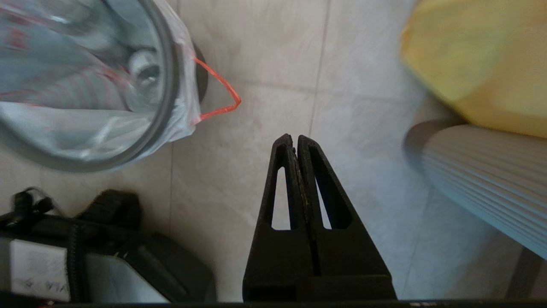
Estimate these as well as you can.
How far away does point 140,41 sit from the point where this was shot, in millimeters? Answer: 416 mm
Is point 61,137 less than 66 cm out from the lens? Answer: yes
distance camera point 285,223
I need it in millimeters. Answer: 669 mm
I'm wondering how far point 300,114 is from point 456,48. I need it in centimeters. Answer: 30.3 cm
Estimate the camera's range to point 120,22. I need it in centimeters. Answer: 37.3 cm
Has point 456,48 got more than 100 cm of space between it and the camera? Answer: no
